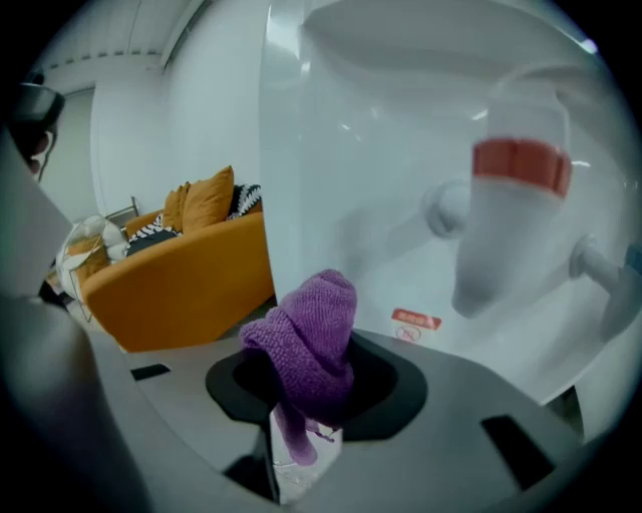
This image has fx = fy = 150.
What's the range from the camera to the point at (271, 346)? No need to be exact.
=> 7 centimeters.
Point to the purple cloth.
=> (313, 339)
